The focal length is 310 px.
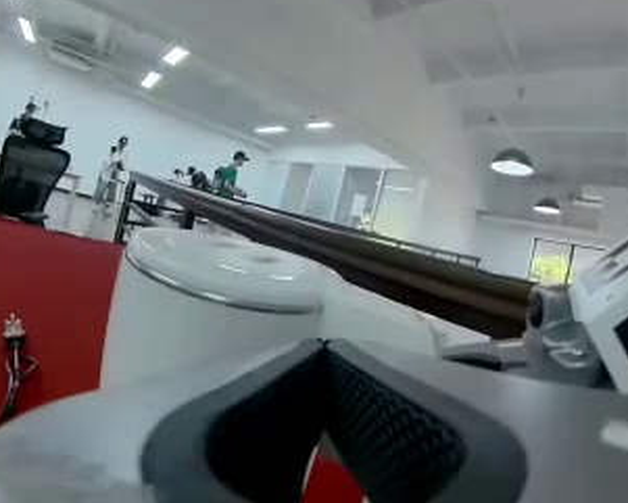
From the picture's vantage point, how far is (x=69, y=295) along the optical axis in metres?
0.53

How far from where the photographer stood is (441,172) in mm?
4502

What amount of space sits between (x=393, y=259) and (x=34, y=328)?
21.10 inches

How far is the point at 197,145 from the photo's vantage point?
16.111 ft

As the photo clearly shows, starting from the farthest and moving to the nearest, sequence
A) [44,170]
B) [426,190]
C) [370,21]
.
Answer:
1. [426,190]
2. [370,21]
3. [44,170]

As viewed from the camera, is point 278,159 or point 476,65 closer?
point 476,65

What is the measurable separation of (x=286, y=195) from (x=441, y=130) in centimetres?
255.6

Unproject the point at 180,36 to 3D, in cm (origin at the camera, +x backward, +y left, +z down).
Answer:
(-187.3, 102.1, -155.6)

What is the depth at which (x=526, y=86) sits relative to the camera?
10.642 feet

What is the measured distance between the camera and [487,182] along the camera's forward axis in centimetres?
548.4

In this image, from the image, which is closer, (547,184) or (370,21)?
(370,21)

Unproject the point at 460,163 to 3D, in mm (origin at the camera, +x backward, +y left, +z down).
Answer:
(-4850, -2468, -1392)

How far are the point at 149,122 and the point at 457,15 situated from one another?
489.5cm

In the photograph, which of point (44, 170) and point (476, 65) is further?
point (476, 65)

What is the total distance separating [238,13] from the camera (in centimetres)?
204.7

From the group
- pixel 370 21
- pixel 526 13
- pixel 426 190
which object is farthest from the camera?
pixel 426 190

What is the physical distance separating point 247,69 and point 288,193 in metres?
2.47

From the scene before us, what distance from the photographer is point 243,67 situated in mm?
2360

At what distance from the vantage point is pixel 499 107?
13.125 feet

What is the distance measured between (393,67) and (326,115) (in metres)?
1.14

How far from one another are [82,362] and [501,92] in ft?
16.02

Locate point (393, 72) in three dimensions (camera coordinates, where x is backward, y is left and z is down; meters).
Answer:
(-3.329, -0.985, -2.143)

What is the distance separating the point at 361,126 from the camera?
3.28 metres
